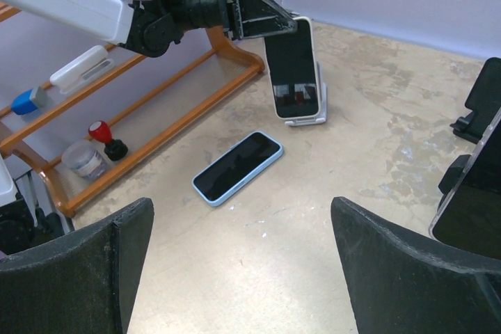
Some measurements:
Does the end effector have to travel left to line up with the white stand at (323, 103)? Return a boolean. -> false
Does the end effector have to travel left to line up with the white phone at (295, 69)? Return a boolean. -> false
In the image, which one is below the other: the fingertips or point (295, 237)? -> point (295, 237)
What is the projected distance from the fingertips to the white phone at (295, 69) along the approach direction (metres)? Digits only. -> 0.330
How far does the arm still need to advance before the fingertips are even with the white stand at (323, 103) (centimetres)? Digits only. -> 32.8
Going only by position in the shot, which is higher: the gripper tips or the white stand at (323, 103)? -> the white stand at (323, 103)
